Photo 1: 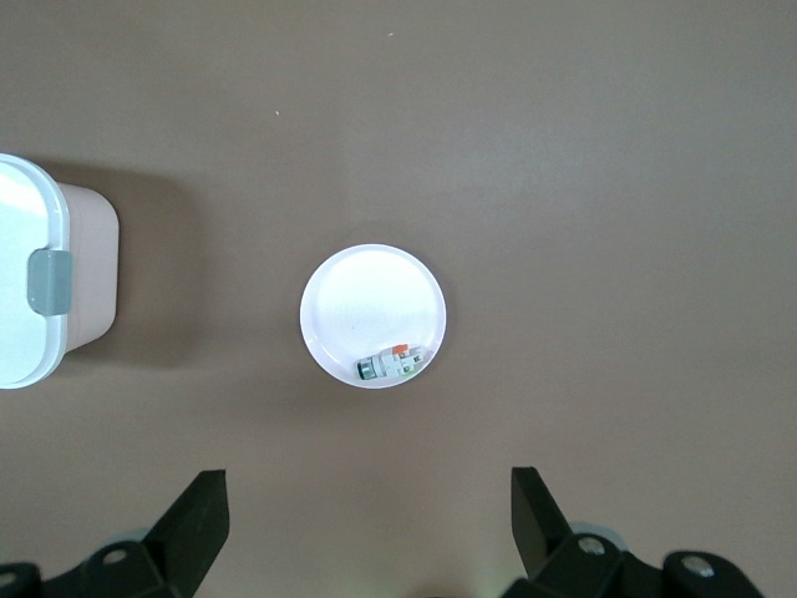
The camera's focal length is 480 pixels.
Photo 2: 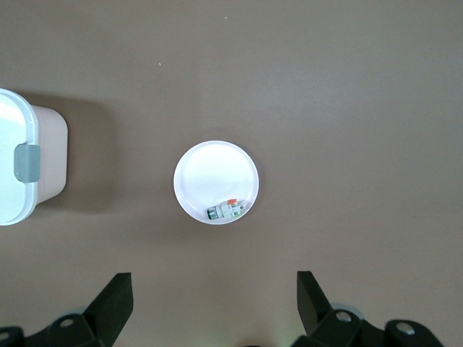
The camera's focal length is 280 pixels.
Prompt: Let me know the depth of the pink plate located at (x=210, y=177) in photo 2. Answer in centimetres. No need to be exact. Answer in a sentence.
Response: The camera depth at the pink plate located at (x=210, y=177) in photo 2 is 62 centimeters.

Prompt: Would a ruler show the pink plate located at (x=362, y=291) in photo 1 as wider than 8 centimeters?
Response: yes

